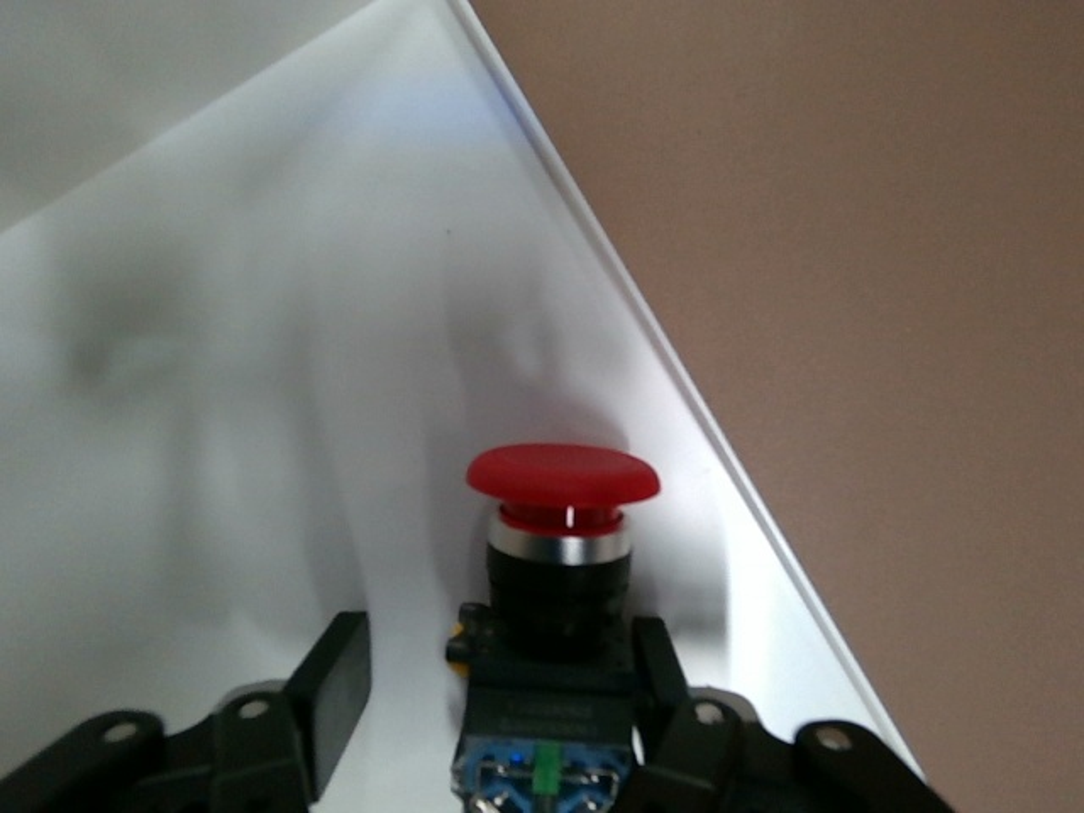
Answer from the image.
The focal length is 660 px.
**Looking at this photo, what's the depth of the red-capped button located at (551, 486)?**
From the lens, the red-capped button located at (551, 486) is about 128 millimetres away.

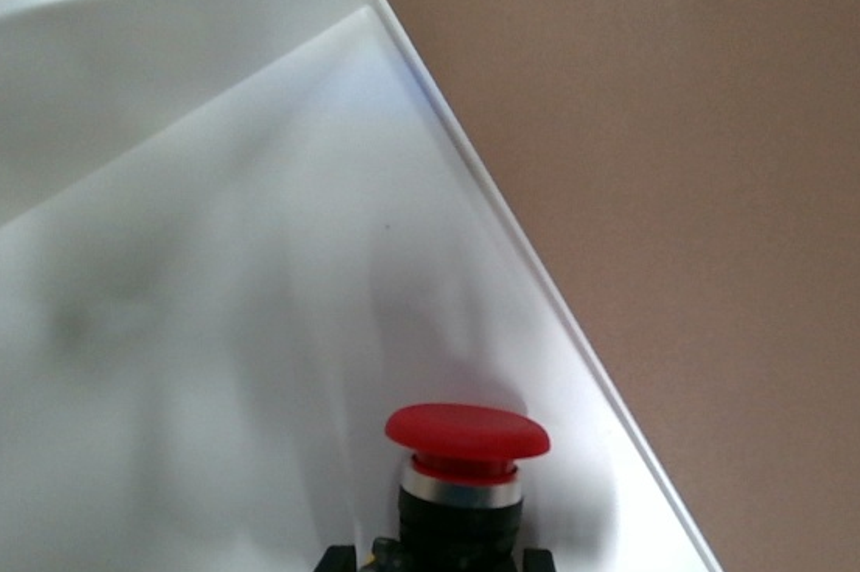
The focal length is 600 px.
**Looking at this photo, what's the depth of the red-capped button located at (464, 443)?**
From the lens, the red-capped button located at (464, 443) is about 141 millimetres away.

